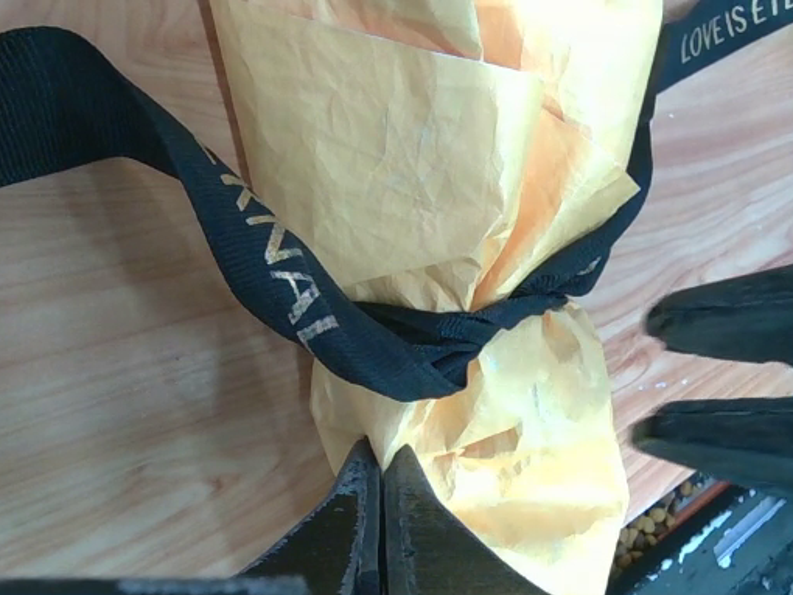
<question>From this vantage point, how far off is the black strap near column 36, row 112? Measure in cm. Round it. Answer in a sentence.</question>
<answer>From the lens, the black strap near column 36, row 112 is about 11 cm away.</answer>
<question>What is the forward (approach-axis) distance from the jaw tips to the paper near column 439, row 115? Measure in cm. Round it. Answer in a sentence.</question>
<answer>In the gripper's forward direction, the gap from the tips to the paper near column 439, row 115 measures 2 cm.</answer>
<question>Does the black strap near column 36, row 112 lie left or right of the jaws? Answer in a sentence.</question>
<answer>With the gripper as reference, the black strap near column 36, row 112 sits to the left.</answer>
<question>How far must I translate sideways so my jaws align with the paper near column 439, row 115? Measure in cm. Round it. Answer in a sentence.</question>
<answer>The lateral shift required before the jaws line up with the paper near column 439, row 115 is 1 cm right.</answer>
